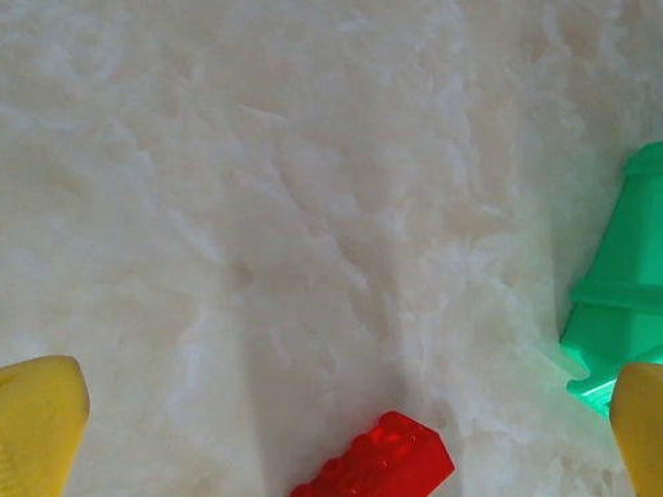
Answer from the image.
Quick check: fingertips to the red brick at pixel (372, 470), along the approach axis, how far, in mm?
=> 71
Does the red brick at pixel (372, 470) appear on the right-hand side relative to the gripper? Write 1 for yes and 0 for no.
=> 1
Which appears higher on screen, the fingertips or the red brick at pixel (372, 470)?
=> the fingertips
